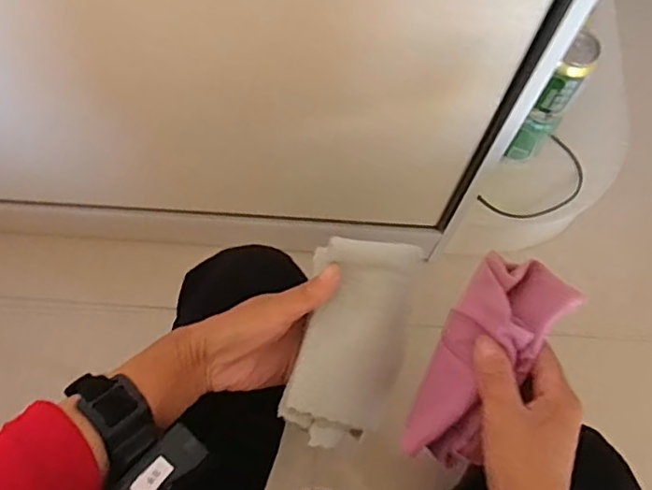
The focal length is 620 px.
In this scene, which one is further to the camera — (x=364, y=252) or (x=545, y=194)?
(x=545, y=194)

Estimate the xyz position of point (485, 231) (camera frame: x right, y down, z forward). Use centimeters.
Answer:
(23.7, -2.0, 91.9)

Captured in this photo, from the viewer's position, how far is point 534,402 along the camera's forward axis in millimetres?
380

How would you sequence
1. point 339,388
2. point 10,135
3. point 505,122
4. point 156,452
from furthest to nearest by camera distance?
point 10,135, point 505,122, point 339,388, point 156,452

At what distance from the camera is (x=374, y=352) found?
45.1 centimetres

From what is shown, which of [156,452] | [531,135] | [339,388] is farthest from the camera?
[531,135]

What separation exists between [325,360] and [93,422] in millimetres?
157

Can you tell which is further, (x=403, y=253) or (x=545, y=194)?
(x=545, y=194)

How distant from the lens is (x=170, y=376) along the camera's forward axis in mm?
425

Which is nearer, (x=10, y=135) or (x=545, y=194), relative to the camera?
(x=10, y=135)

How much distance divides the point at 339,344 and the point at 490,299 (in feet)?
0.361

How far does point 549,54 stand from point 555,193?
43.0cm

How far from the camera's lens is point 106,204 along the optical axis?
0.868 meters

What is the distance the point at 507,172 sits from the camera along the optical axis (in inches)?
35.30

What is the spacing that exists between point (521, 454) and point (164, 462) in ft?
0.722

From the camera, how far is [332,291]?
1.460ft

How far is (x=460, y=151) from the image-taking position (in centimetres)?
67.0

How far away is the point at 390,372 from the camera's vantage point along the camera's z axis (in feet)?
1.535

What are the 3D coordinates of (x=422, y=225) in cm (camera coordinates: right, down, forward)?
(13.5, -2.7, 85.8)

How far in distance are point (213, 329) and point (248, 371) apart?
0.043m

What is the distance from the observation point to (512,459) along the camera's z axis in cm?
36.0

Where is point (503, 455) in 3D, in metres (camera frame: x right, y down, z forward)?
(0.104, 0.123, 0.362)

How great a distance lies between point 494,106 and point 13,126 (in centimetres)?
55.9
